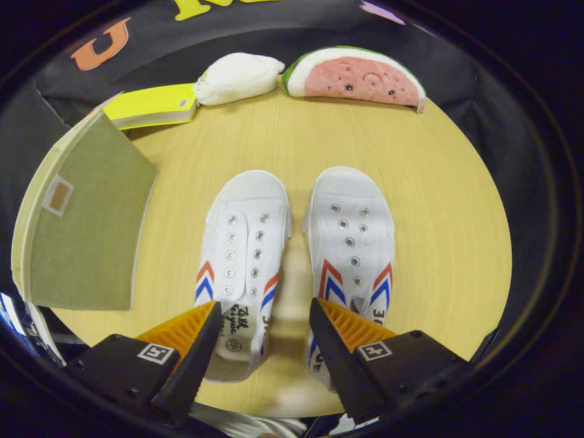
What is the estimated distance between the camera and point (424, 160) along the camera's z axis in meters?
0.240

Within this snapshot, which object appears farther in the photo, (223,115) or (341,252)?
(223,115)

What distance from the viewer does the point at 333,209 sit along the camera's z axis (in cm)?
17.5

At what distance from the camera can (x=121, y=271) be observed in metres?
0.176

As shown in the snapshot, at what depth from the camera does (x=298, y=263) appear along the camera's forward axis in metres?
0.194

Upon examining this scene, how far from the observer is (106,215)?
0.158 m

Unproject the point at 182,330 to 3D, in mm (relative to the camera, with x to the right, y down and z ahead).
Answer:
(-62, 76, 84)

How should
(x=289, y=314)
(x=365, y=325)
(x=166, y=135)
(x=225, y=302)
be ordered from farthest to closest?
(x=166, y=135), (x=289, y=314), (x=225, y=302), (x=365, y=325)

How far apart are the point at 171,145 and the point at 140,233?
19.4cm

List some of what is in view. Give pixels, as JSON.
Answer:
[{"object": "olive box", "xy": [83, 224]}, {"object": "wooden table", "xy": [448, 213]}]

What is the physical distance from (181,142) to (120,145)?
128 millimetres

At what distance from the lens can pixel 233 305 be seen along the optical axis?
0.461 feet

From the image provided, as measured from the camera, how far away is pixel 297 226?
0.689 ft

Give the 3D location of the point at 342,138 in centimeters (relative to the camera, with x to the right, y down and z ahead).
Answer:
(7.7, -13.5, 26.0)

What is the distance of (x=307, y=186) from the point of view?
23.0 centimetres

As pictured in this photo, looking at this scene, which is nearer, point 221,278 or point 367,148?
point 221,278

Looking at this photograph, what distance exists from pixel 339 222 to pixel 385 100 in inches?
12.90

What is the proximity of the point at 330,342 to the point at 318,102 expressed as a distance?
0.396 meters
